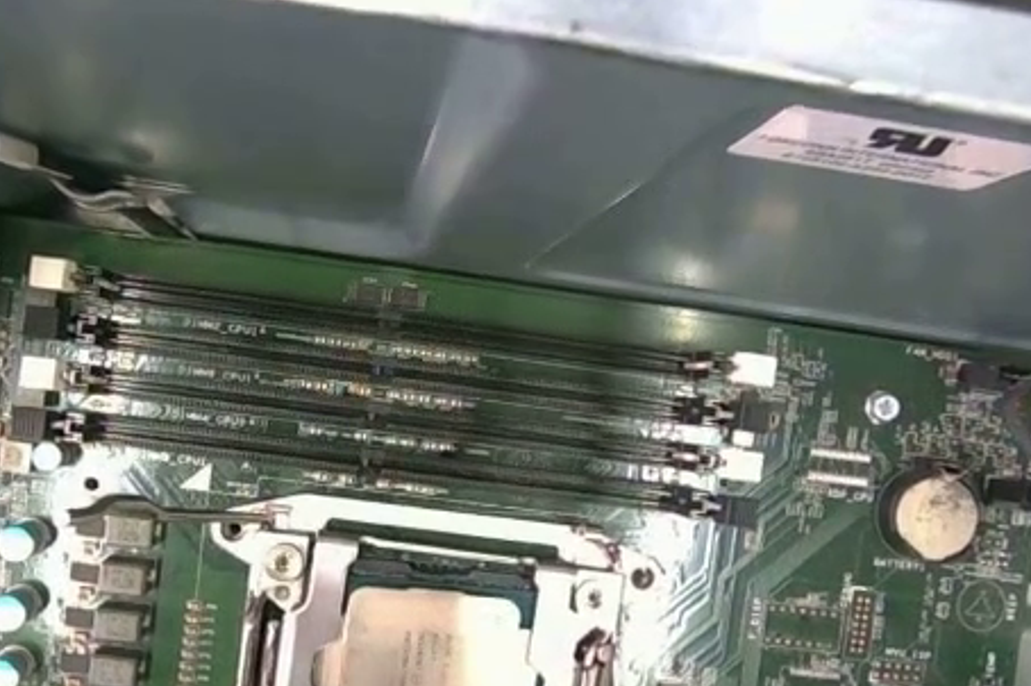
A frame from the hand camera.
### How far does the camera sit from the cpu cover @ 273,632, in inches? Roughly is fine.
8 inches

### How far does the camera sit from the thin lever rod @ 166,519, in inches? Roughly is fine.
8 inches

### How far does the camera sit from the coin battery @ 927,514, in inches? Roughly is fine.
8 inches

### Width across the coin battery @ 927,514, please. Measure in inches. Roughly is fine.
1 inch

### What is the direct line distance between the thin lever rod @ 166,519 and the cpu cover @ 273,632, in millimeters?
35 millimeters

